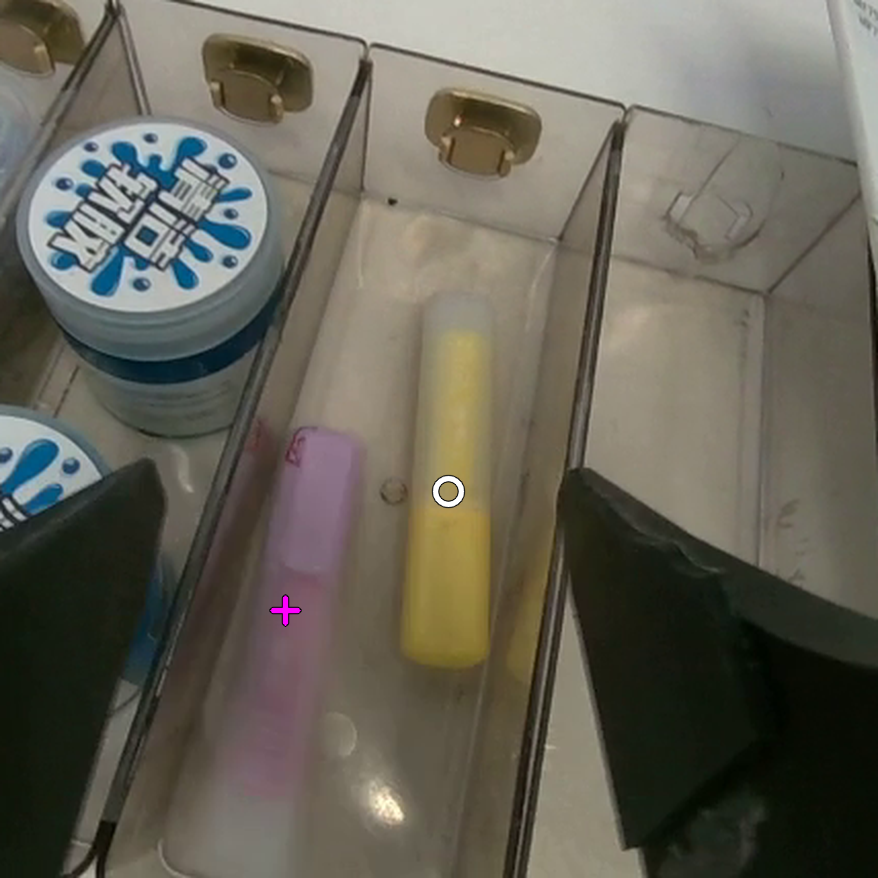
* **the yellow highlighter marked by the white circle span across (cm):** 2.2
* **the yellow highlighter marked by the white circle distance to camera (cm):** 23.4
